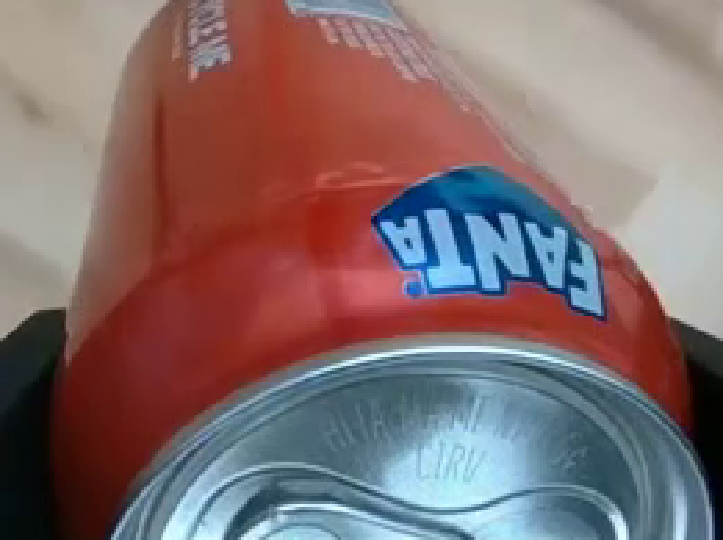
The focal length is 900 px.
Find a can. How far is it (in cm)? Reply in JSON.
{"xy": [389, 508], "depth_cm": 7.7}
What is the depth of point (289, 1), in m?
0.134
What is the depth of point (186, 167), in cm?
9.4
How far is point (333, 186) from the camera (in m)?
0.080
